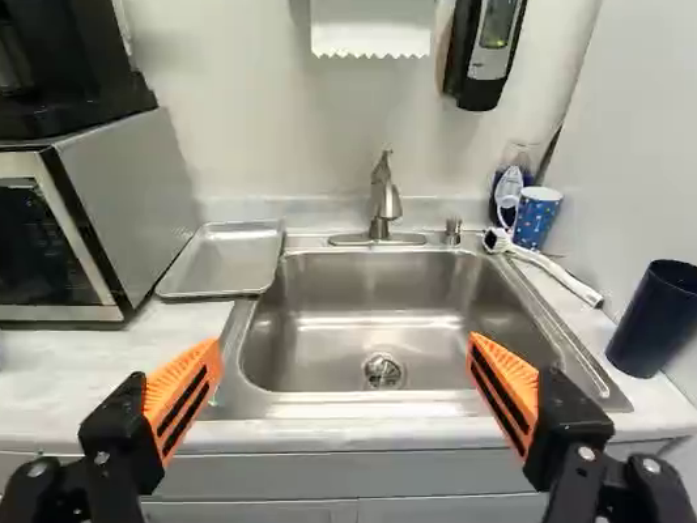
<question>length the dark blue cup @ column 666, row 319 please</question>
<answer>0.18 metres</answer>
<question>Compare the depth of the soap dispenser and the blue spotted cup @ column 536, row 220; which is closer to the camera?</question>
<answer>the soap dispenser</answer>
